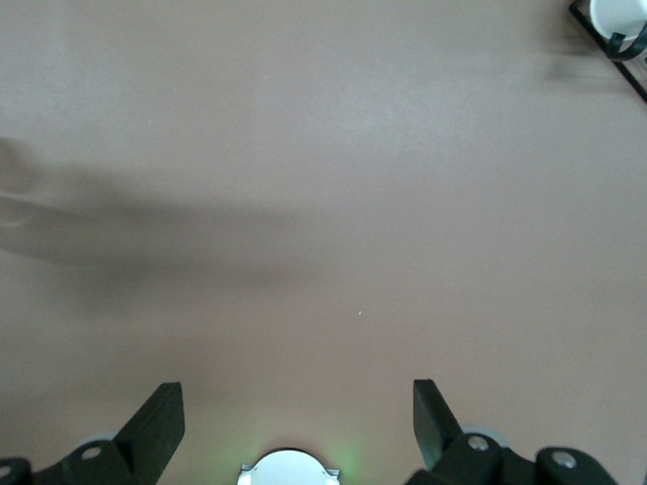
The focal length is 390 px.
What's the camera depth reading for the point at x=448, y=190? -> The estimated depth of the point at x=448, y=190 from the camera is 61.5 cm.
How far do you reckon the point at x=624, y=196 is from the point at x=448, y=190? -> The direct distance between the point at x=624, y=196 and the point at x=448, y=190 works out to 28.4 cm.
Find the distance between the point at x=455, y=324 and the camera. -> The point at x=455, y=324 is at a depth of 66.7 cm.
